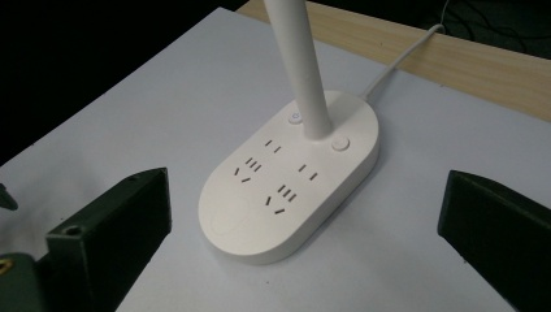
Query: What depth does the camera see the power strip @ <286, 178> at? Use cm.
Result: 22.9 cm
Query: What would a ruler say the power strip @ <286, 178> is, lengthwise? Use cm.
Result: 17.4 cm
